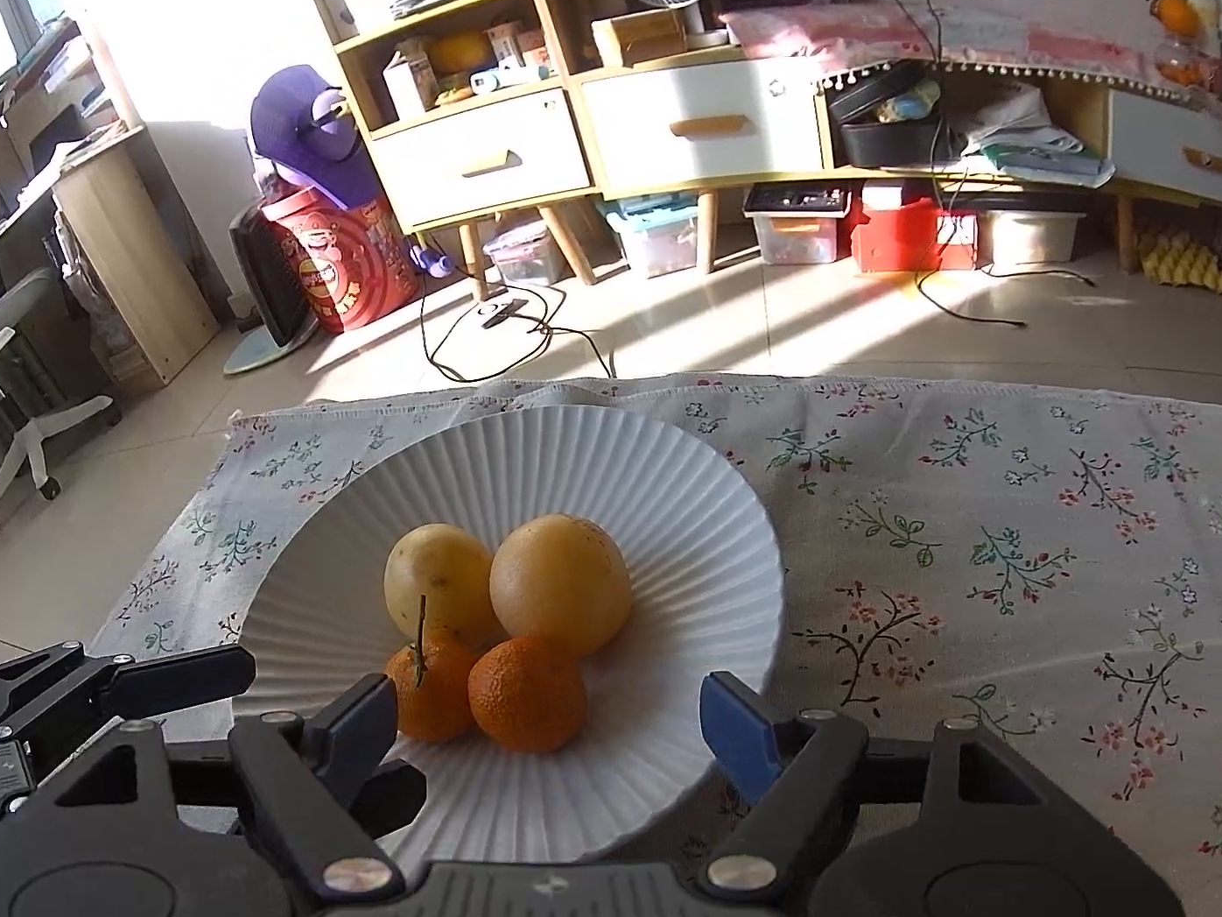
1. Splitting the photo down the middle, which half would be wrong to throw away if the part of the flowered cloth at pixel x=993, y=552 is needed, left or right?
Right
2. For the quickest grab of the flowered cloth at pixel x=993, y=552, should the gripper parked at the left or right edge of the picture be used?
Right
